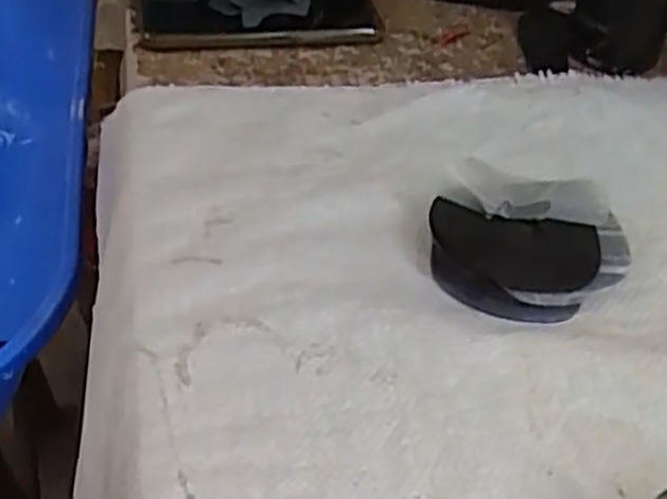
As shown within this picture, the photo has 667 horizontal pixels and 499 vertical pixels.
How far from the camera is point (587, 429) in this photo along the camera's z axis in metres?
0.34

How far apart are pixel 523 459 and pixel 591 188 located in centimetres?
15.4

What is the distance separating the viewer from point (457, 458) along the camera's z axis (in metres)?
0.33

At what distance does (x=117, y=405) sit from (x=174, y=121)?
0.614ft

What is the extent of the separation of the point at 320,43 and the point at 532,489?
34.8cm

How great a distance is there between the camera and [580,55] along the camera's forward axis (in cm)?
57.4

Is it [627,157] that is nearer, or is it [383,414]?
[383,414]

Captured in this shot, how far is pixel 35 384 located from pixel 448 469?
3.111ft

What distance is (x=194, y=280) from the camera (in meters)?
0.39

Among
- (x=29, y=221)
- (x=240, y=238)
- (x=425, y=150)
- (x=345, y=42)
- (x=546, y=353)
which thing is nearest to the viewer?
(x=546, y=353)

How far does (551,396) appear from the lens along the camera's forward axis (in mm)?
355

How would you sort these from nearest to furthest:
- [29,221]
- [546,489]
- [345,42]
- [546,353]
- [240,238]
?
[546,489] → [546,353] → [240,238] → [345,42] → [29,221]

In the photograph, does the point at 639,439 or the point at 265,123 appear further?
the point at 265,123

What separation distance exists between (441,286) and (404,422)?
0.267 ft

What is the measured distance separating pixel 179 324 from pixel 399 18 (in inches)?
13.29

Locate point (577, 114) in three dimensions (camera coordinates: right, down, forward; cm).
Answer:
(15.5, -8.5, 51.6)

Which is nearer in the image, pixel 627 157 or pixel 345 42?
pixel 627 157

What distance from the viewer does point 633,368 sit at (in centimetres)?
36.2

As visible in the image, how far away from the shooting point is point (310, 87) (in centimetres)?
52.1

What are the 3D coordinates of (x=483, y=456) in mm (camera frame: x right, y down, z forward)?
(61, 84, 332)

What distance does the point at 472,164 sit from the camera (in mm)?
427

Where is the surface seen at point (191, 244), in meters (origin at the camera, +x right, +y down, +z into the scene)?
(-0.069, -0.003, 0.404)

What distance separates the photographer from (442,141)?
48.8cm
